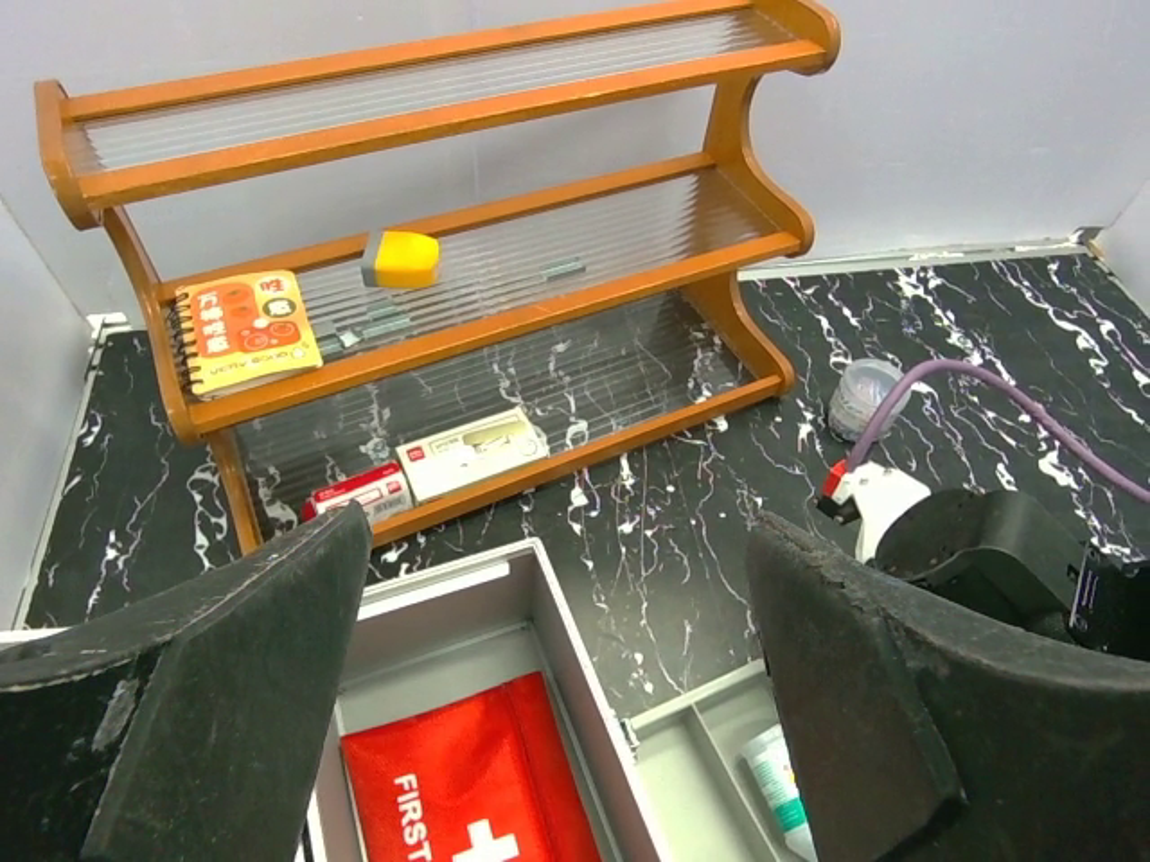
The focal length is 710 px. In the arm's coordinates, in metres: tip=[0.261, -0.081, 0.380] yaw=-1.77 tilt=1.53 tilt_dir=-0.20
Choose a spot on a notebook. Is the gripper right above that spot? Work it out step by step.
Notebook: at (245, 333)
Where the gripper would land: (520, 816)
Gap right in the picture ≈ -0.195 m
Gap up in the picture ≈ 0.260 m
Picture right, in the arm's axes = (cos(yaw), sin(yaw)) = (cos(-1.77), sin(-1.77)) = (-0.198, -0.980)
Picture up, in the arm's axes = (-sin(yaw), cos(yaw)) = (0.980, -0.198)
Move = gap right × picture right + gap up × picture up = -0.195 × (-0.198, -0.980) + 0.260 × (0.980, -0.198) = (0.293, 0.140) m
Target = tip + move = (0.261, -0.081) + (0.293, 0.140) = (0.554, 0.059) m
Length of the move = √(0.293² + 0.140²) = 0.325 m
Lined up (within 0.02 m)? 0.325 ≥ 0.02, so no
